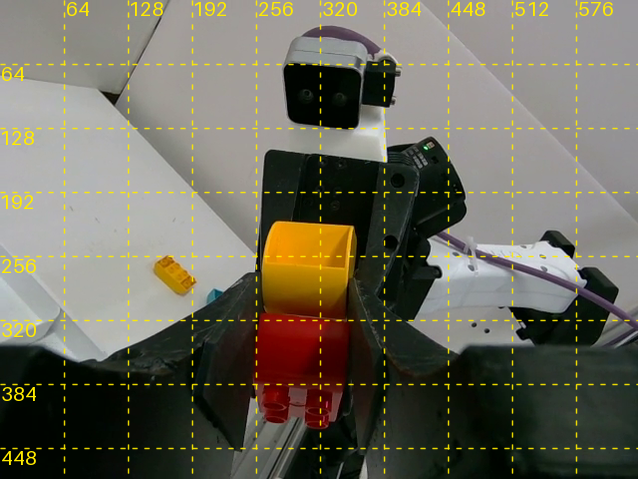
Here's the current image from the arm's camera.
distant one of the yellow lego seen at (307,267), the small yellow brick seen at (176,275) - The small yellow brick.
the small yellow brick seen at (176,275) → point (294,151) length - 43cm.
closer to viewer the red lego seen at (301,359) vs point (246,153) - The red lego seen at (301,359).
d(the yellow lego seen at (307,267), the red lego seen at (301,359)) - 3cm.
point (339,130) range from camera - 23cm.
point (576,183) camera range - 66cm.
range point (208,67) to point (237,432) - 84cm.
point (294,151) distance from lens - 23cm.
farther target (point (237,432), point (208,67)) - Point (208,67).
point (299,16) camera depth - 72cm.
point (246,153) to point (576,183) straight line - 62cm.
